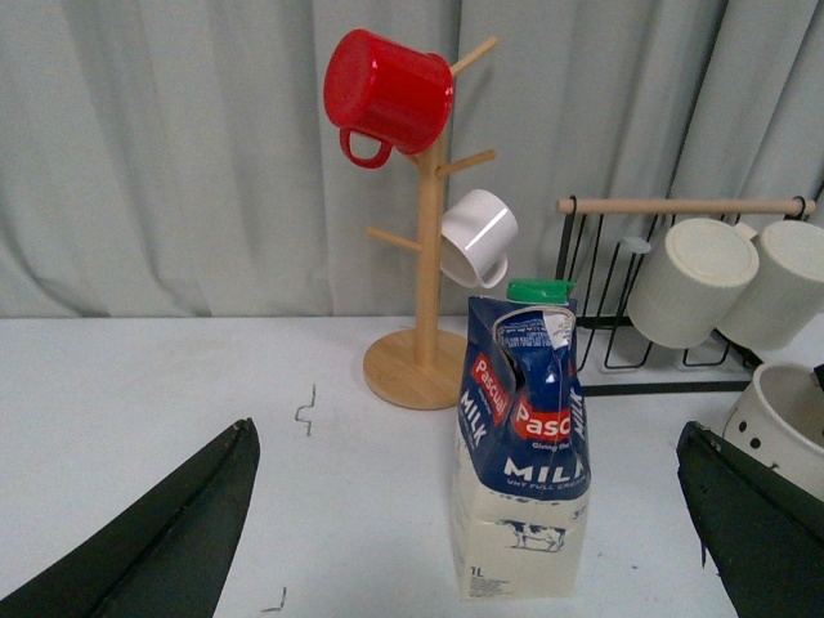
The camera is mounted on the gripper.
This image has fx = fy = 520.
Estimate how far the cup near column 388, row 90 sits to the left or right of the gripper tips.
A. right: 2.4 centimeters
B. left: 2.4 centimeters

B.

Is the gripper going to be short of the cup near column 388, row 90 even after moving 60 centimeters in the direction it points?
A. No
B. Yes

A.

